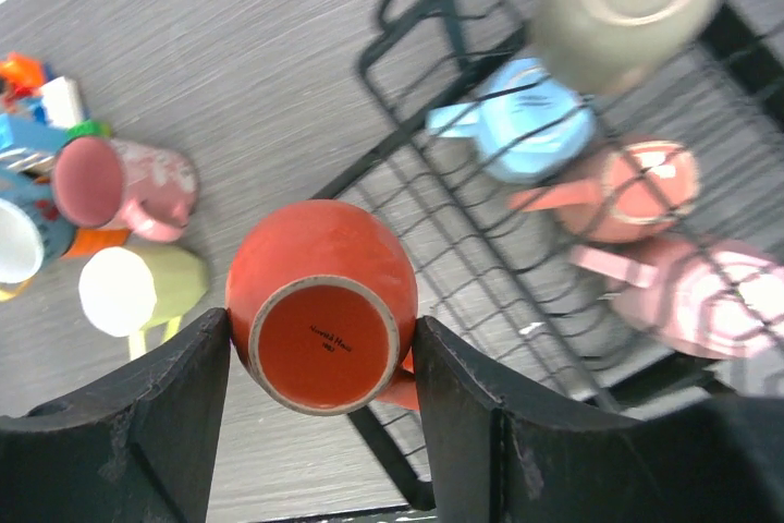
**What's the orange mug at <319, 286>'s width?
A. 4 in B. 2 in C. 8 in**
B.

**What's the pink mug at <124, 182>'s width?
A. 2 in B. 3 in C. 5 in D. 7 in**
B.

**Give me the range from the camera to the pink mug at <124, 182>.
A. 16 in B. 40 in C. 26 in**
A.

